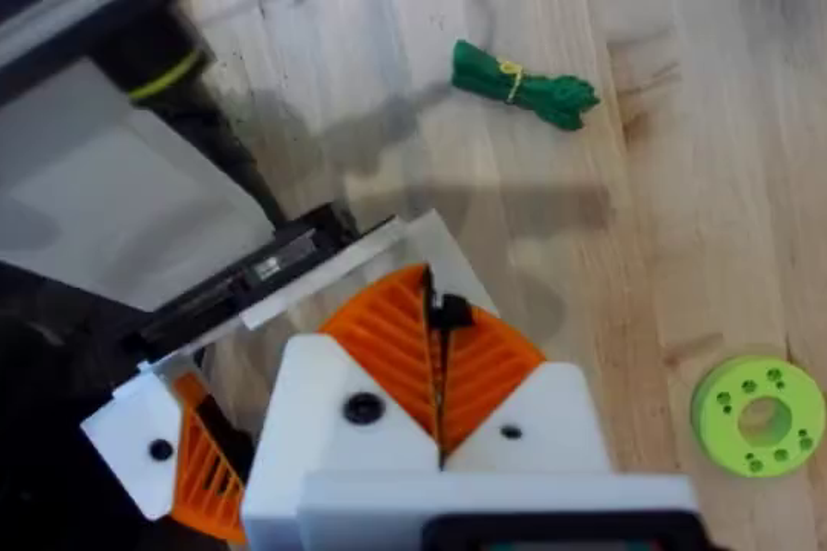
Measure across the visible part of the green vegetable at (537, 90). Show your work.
Physical size ≈ 9.6 cm
Endpoints: (452, 56), (587, 110)
Size in the image = √((587 - 452)² + (110 - 56)²) = 145 px
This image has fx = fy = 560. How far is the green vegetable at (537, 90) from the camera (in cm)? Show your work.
Depth = focal length × physical size / size in the image = 560 × 9.6 / 145 = 37.1 cm
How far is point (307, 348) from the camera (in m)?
0.164
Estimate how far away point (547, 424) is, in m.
0.150
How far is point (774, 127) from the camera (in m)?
0.389
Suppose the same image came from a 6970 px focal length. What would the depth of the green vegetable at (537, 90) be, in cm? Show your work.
Depth = focal length × physical size / size in the image = 6970 × 9.6 / 145 = 461.5 cm
